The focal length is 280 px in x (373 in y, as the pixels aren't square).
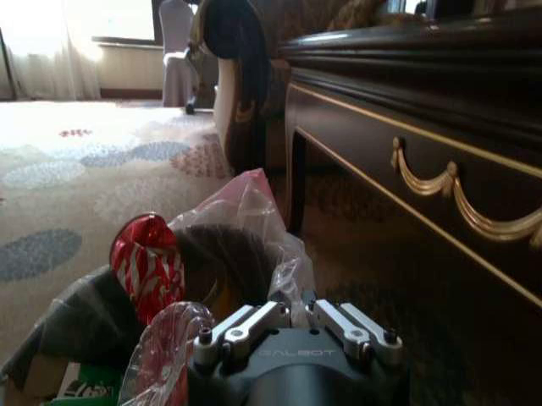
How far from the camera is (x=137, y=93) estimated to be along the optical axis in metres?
3.535

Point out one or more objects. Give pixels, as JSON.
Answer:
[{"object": "liner", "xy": [254, 212]}, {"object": "red-and-white striped wad", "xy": [149, 262]}]

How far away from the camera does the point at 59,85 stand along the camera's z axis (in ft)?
10.356
